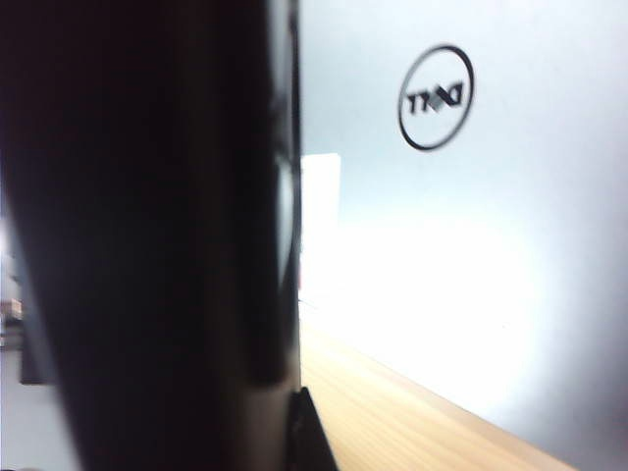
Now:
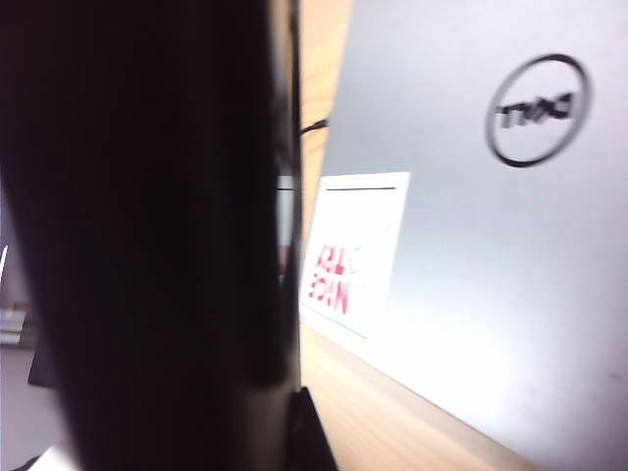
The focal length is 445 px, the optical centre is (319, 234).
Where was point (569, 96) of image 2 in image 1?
[460, 86]
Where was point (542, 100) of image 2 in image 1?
[439, 88]
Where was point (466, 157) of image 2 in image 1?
[384, 141]
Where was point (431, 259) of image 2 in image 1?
[364, 235]
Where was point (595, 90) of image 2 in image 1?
[477, 81]
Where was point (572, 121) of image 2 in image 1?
[462, 108]
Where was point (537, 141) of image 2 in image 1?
[437, 127]
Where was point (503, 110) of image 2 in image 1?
[410, 97]
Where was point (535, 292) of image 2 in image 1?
[443, 261]
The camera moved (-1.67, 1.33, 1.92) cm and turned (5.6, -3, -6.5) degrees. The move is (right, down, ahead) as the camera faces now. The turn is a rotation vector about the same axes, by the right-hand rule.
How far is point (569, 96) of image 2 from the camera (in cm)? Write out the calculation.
Same point in image 1: (460, 86)
Lens distortion: small
With the camera's turn undone = (460, 86) rotated by (-5.6, 3, 6.5) degrees = (496, 148)
Shift in x = 496 - 569 = -73 px
Pixels from centre = 496 - 319 = 177 px
Depth = (focal length * move right - pixels from centre * move ahead) / shift = (445 * (-1.67) - 177 * 1.92) / (-73) = (-743.15 - 339.84) / (-73) = -1082.99 / (-73) = 14.8 cm
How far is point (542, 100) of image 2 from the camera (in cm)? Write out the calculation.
Same point in image 1: (439, 88)
Lens distortion: small
With the camera's turn undone = (439, 88) rotated by (-5.6, 3, 6.5) degrees = (474, 148)
Shift in x = 474 - 542 = -68 px
Pixels from centre = 474 - 319 = 155 px
Depth = (focal length * move right - pixels from centre * move ahead) / shift = (445 * (-1.67) - 155 * 1.92) / (-68) = (-743.15 - 297.6) / (-68) = -1040.75 / (-68) = 15.3 cm
